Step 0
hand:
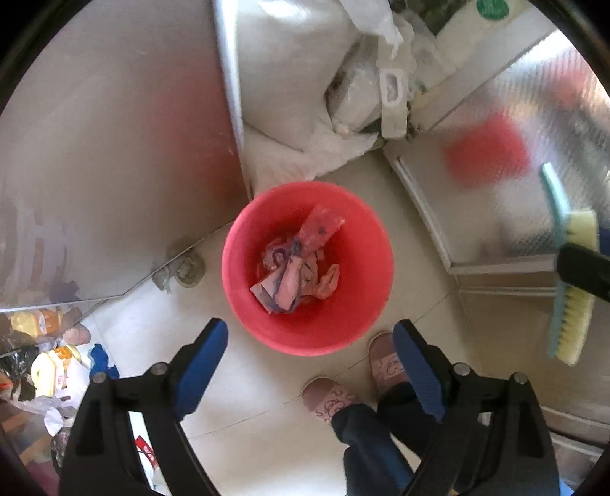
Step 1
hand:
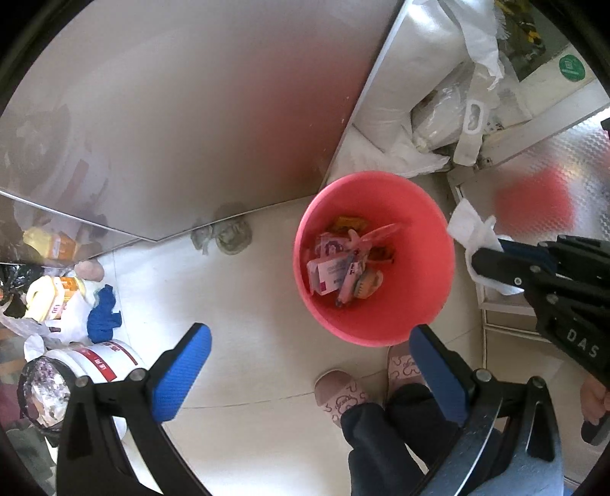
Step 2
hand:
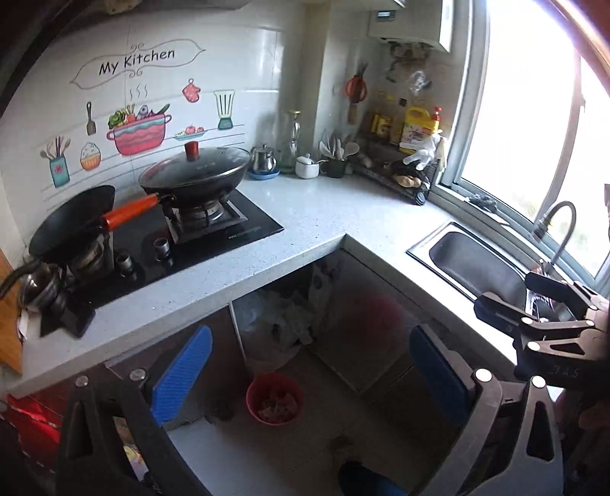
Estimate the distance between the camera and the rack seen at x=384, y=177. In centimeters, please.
Maybe 90.9 cm.

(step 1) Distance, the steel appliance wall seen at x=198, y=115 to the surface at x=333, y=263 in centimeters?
I get 31.9 cm.

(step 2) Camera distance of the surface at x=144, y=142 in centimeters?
Somewhere near 56.7 cm.

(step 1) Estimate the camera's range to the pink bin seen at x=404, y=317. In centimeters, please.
Looks like 31.3 cm.

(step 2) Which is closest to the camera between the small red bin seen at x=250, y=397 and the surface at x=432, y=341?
Should be the surface at x=432, y=341.

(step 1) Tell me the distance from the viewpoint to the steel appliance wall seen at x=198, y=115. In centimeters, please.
That's 14.7 cm.

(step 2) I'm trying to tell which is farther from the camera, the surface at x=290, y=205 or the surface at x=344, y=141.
The surface at x=344, y=141 is farther.

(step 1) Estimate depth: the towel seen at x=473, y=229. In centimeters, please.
It's about 11.6 cm away.

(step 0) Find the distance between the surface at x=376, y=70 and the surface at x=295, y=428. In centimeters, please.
My estimate is 82.7 cm.

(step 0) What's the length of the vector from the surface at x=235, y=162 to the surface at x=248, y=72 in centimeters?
I'd say 11.7 cm.

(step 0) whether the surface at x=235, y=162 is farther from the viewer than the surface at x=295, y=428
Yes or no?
no

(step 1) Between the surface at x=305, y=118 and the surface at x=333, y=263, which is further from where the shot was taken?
That's the surface at x=333, y=263.

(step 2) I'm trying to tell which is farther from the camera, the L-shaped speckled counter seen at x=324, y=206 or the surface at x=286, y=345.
The surface at x=286, y=345 is further.

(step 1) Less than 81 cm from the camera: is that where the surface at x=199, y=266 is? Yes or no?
yes

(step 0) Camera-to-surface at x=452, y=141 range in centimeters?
Depth: 33.2 cm.

